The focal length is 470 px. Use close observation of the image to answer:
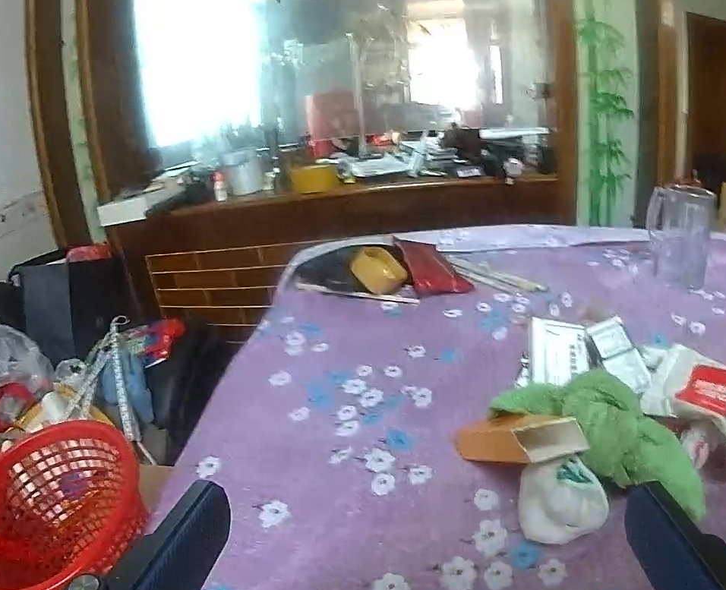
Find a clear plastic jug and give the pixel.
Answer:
(680,244)

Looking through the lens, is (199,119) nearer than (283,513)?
No

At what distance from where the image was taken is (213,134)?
123.2 cm

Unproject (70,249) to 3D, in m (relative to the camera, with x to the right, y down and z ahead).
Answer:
(-0.920, -0.166, 1.250)

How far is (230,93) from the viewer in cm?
119.7

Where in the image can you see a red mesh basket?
[45, 510]

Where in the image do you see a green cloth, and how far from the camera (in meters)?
(623, 434), 0.259 meters

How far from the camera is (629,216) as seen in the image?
1093 millimetres

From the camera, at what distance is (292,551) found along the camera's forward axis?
0.279m

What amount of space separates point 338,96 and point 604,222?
2.527ft

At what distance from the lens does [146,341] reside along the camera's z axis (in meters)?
1.097

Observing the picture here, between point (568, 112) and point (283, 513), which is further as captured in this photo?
point (568, 112)

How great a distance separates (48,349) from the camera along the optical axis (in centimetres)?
102.6

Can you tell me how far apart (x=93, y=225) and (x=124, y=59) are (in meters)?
0.549

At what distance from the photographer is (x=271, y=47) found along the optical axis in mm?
1118

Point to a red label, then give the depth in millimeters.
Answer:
(714, 389), 269 millimeters

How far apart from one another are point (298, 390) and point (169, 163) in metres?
1.108

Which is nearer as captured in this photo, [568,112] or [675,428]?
[675,428]

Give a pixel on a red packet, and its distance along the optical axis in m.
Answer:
[433, 271], 0.655 m

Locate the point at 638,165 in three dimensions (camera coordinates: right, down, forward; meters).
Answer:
(0.695, -0.359, 1.028)

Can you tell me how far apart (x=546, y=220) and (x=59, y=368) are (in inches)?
47.19

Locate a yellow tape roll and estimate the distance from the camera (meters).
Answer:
(380, 271), 0.636 meters

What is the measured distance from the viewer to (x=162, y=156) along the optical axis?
4.307 feet
